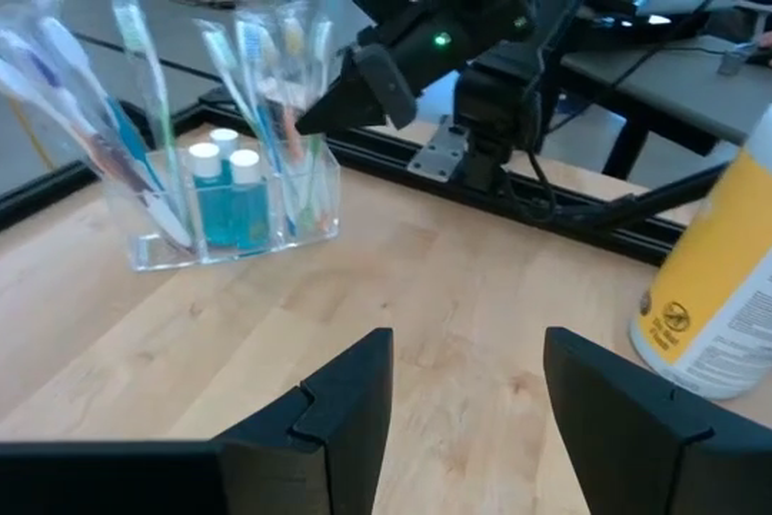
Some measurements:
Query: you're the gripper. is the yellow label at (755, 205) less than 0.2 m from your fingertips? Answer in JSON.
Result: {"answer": false}
